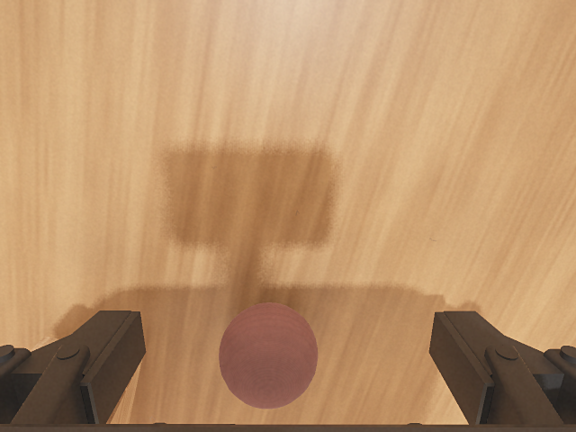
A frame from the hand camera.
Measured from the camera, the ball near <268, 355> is 0.096 m away.
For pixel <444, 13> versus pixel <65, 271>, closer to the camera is pixel <444, 13>.
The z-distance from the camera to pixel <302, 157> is 0.105 m.
